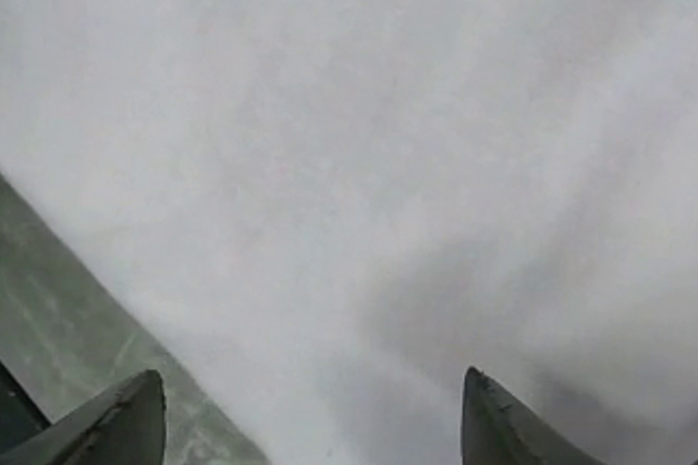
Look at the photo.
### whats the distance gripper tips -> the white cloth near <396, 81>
63 mm

